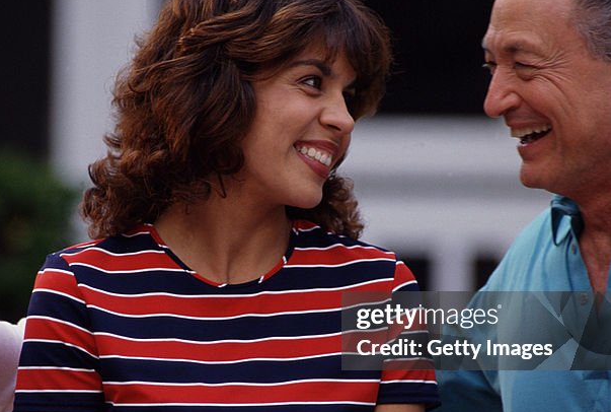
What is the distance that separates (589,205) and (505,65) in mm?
365

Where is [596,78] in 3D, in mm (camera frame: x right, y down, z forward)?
(612, -267, 5884)

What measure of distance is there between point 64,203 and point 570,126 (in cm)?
471

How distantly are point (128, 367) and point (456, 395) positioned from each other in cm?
123

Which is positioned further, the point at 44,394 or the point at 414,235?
the point at 414,235

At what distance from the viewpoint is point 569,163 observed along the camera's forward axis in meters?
5.92

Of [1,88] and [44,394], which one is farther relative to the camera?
[1,88]

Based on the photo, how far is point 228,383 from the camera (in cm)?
519

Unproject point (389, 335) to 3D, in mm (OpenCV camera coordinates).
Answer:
(162, 248, 5368)

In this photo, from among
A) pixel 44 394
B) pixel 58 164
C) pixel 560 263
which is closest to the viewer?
pixel 44 394

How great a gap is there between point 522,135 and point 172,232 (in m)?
0.94

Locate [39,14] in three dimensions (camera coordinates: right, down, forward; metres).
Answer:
(-1.24, -0.89, 13.01)

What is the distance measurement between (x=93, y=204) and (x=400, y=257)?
7388mm

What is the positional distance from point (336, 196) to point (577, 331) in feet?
1.90

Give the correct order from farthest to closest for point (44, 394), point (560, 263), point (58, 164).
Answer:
point (58, 164)
point (560, 263)
point (44, 394)

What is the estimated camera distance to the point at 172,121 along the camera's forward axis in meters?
5.55

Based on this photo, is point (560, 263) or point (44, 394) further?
point (560, 263)

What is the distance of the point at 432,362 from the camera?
18.0ft

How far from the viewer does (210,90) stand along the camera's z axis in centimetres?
545

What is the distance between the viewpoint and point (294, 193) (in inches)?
214

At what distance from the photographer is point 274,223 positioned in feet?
18.6

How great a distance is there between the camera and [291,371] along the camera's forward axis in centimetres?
526

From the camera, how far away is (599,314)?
5.83 metres
